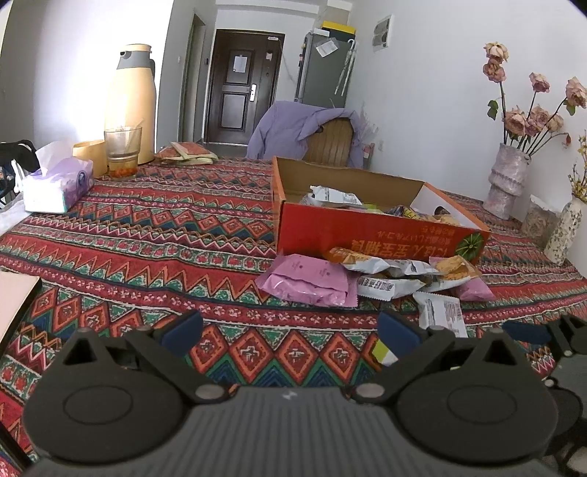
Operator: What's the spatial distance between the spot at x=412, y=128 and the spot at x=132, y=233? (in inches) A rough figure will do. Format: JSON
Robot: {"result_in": 66}
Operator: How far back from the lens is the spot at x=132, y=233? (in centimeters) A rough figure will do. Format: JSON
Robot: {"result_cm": 32}
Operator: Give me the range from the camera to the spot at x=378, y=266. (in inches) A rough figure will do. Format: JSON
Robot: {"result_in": 11}
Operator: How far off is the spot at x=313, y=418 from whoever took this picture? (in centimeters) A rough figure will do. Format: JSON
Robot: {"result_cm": 5}
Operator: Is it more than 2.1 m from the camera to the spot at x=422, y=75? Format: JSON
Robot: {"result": false}
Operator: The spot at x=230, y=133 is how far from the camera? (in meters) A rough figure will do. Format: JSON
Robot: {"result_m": 4.42}
